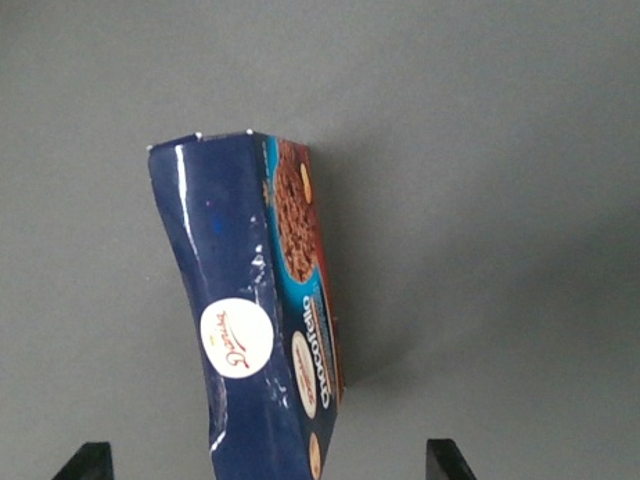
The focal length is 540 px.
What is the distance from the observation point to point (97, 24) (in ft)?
0.980

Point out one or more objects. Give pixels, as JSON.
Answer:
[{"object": "cookie box", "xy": [259, 345]}]

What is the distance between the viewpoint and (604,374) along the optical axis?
29.3cm

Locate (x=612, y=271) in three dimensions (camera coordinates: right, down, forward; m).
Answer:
(0.155, 0.017, 0.287)

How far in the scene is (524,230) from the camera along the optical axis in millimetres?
288

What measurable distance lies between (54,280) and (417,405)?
230 millimetres

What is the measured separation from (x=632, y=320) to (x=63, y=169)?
0.330 m

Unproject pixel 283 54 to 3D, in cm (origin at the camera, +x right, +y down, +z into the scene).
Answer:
(-2.0, -9.7, 28.8)

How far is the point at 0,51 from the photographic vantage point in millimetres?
308

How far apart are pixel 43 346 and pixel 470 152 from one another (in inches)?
11.01

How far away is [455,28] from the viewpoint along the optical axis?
0.914 ft

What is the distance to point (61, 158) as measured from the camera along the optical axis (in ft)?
1.022

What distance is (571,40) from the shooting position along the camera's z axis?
0.274m

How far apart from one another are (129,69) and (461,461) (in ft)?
0.871

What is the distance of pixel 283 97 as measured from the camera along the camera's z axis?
28.9cm
